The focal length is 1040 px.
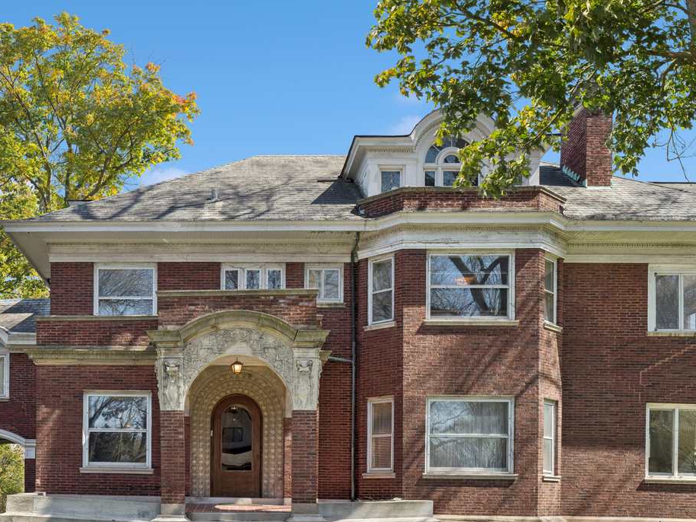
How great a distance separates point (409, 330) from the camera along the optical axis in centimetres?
2087

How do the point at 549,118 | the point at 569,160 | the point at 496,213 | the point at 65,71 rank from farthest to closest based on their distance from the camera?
the point at 65,71, the point at 569,160, the point at 496,213, the point at 549,118

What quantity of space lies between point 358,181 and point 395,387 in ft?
18.3

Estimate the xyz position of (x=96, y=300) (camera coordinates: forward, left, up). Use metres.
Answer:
(22.30, 5.42, -0.85)

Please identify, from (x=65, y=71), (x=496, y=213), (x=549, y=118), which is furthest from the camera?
(x=65, y=71)

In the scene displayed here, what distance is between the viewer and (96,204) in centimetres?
2336

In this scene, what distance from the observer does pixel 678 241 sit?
853 inches

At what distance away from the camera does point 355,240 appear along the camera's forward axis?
72.3 ft

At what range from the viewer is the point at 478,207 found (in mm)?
21077

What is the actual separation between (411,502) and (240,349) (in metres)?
4.26

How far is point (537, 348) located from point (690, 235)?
4.01 m

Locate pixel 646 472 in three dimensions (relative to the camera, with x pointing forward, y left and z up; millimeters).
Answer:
(21439, -6209, -4384)

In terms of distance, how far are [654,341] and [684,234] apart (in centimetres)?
228

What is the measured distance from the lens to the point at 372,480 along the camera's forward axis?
69.9 feet

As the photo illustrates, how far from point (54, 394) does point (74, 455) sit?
1.34m

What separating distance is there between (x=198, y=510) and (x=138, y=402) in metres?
3.04

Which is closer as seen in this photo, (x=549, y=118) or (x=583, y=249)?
(x=549, y=118)

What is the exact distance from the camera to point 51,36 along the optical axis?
34.5 meters

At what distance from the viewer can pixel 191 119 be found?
121 ft

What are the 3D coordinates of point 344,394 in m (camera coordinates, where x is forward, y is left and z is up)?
(21.91, 0.08, -2.83)

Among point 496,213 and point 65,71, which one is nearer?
point 496,213

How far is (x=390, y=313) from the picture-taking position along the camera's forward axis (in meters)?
21.4
